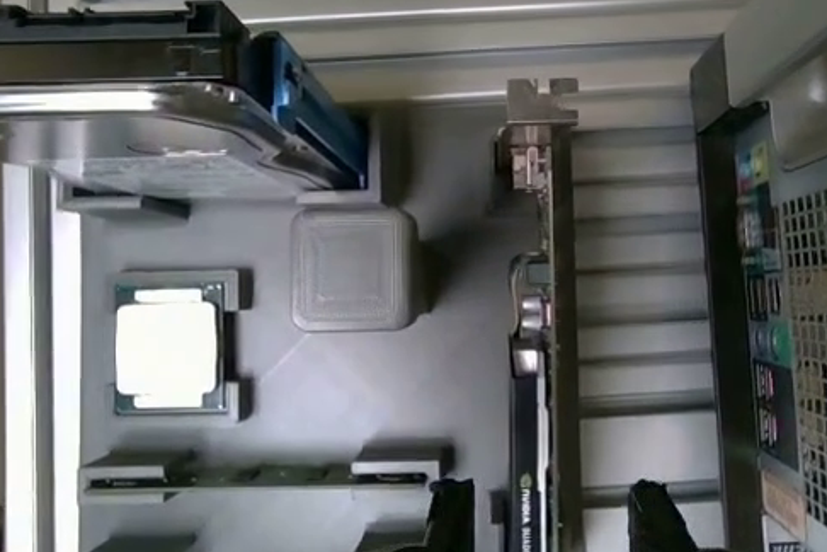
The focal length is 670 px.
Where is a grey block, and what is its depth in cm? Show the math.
Pixel: (354, 268)
Endpoints: (292, 271), (421, 267)
Span in pixels = sqrt((421 - 292)**2 + (271 - 267)**2) = 129 px
True span ~ 3.0 cm
Distance from the camera = focal length * true span / span in pixels = 670 * 3.0 / 129 = 15.6 cm
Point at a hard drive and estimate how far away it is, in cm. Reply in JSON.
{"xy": [116, 113], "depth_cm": 15.5}
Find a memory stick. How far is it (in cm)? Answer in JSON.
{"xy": [261, 474], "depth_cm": 27.8}
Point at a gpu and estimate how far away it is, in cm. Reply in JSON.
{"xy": [535, 396], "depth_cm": 21.6}
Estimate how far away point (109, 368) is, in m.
0.291
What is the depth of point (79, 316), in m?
0.297
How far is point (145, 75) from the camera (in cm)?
14.8
